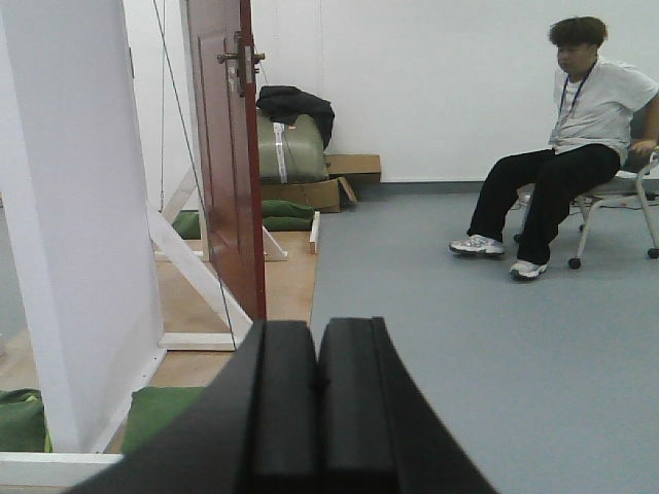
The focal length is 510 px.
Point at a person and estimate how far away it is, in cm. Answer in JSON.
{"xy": [587, 114], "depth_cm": 253.3}
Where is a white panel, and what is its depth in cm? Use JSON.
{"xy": [72, 206], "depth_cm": 130.9}
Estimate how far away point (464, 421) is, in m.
1.54
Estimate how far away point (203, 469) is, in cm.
6.9
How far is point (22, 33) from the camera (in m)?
1.10
